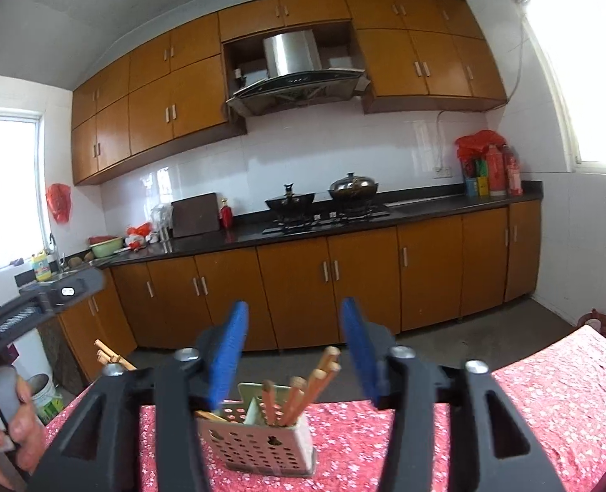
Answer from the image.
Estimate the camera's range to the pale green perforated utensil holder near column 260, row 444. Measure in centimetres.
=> The depth is 22.3 cm.
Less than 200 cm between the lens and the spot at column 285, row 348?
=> yes
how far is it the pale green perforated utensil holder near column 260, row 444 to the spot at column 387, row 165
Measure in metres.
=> It comes to 1.844 m.
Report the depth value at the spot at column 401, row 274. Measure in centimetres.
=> The depth is 134.0 cm.
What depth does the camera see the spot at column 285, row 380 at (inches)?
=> Around 50.4 in.
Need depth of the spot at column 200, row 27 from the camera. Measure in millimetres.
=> Approximately 1233 mm.
